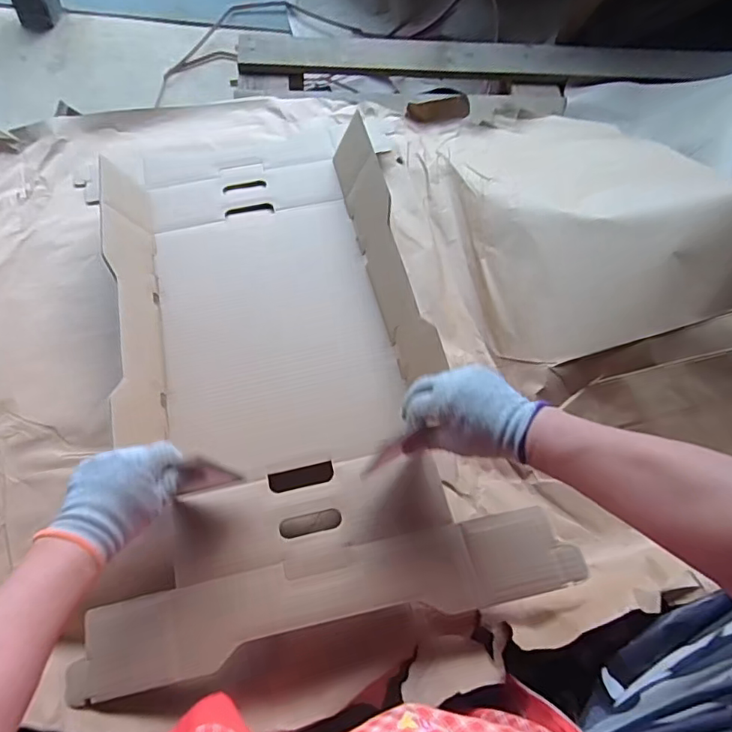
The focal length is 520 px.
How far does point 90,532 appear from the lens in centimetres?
38.1

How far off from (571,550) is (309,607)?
0.26 metres

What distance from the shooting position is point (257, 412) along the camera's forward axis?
0.59m

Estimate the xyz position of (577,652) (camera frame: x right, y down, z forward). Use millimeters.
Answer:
(226, 310, 565)

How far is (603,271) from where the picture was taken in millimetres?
668

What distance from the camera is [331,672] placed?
0.53 metres

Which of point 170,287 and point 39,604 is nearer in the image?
point 39,604

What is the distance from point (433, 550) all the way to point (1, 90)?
130.9cm

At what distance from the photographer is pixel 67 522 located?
383mm

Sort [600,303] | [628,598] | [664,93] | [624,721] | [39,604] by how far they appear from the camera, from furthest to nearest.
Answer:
[664,93], [600,303], [628,598], [624,721], [39,604]

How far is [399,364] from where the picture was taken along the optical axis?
60.9 cm

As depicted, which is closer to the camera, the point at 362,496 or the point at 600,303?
the point at 362,496

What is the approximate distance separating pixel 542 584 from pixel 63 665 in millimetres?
466

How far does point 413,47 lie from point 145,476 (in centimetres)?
100.4

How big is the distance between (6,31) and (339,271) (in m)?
1.15

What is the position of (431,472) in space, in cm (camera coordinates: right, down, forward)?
(6.8, 11.3, 55.0)

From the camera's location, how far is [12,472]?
22.00 inches

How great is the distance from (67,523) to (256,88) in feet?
2.97

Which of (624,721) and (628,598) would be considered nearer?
(624,721)

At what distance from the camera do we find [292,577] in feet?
1.63

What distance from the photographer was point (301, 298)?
66.9 cm

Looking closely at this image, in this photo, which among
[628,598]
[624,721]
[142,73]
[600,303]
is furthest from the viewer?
[142,73]

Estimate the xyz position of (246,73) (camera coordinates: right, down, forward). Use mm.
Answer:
(-234, -566, 1029)
